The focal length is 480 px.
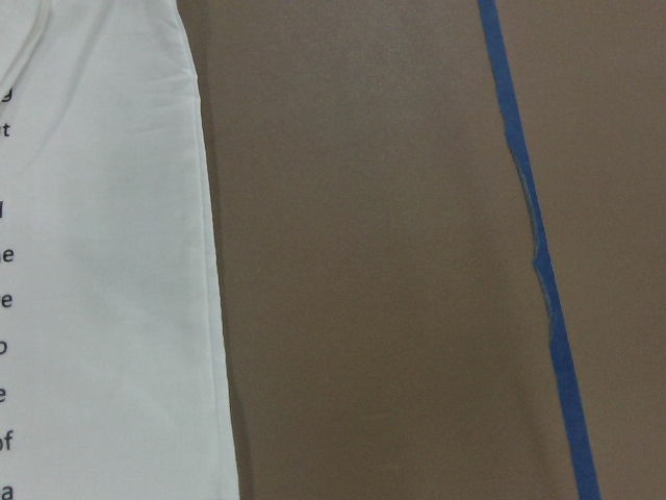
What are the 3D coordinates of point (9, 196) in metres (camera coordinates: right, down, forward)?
(-0.166, -0.027, 0.245)

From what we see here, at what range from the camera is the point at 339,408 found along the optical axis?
0.230 metres

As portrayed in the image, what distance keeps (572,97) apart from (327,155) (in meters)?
0.135

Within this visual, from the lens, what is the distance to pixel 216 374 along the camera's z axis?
231mm

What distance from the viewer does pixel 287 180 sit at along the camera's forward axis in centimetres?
25.0

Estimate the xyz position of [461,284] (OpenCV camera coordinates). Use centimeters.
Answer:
(6.3, 1.8, 23.9)

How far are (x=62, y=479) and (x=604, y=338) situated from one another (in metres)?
0.266

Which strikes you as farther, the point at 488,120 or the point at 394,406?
the point at 488,120

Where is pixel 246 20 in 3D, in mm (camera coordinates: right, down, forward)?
(-49, -126, 266)

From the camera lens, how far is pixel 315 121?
0.255m

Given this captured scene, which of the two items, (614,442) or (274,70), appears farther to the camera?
(274,70)

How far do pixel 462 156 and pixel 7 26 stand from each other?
256mm

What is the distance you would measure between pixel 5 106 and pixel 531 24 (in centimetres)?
28.7

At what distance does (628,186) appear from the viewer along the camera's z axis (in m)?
0.247

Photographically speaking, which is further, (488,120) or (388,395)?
(488,120)

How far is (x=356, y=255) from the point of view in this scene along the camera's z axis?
243 millimetres

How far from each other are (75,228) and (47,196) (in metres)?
0.023

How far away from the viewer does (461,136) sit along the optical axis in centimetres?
25.3

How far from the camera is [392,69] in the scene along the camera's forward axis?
0.853 ft

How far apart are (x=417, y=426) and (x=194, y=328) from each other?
0.384 feet

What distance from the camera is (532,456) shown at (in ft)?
0.739
